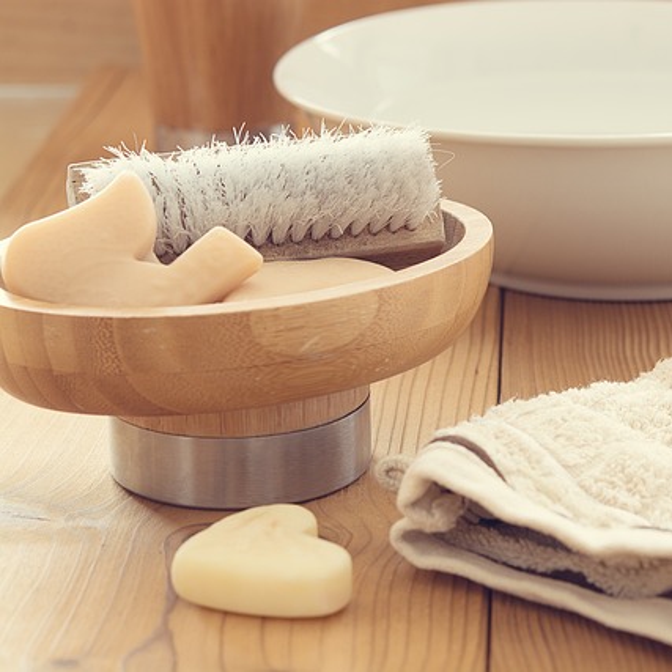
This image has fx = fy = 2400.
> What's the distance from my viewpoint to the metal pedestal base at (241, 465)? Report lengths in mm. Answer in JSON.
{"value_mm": 577}
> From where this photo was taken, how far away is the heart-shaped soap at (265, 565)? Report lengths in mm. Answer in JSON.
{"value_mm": 530}
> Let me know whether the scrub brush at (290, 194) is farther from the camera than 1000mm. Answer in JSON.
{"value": false}
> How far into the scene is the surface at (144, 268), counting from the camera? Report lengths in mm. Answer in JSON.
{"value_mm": 560}
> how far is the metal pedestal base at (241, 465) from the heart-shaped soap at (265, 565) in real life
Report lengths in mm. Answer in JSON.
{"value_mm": 53}
